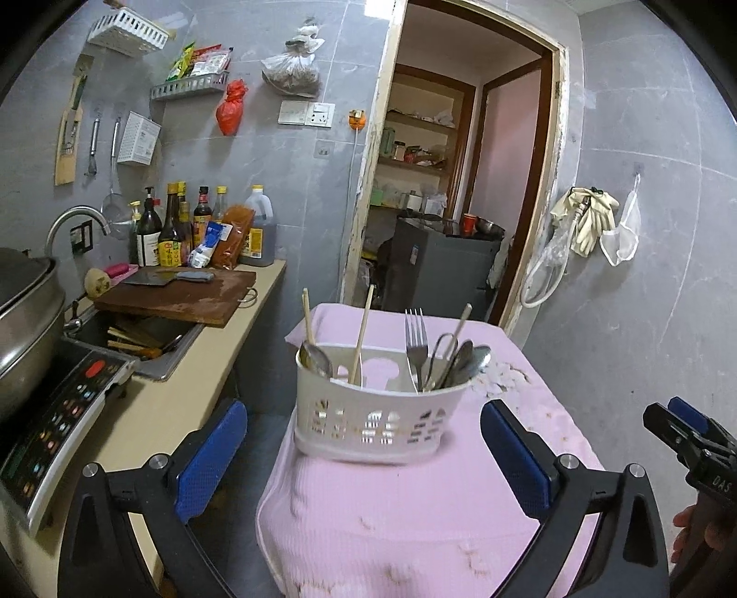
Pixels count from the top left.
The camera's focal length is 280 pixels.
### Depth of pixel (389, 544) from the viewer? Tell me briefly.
Maybe 8.5 in.

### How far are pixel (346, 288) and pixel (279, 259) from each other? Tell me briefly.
roughly 10.1 in

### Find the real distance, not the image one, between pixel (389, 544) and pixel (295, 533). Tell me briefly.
Close to 3.7 in.

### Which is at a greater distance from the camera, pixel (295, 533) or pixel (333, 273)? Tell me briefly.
Probably pixel (333, 273).

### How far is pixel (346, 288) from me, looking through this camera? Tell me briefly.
It's 39.6 in away.

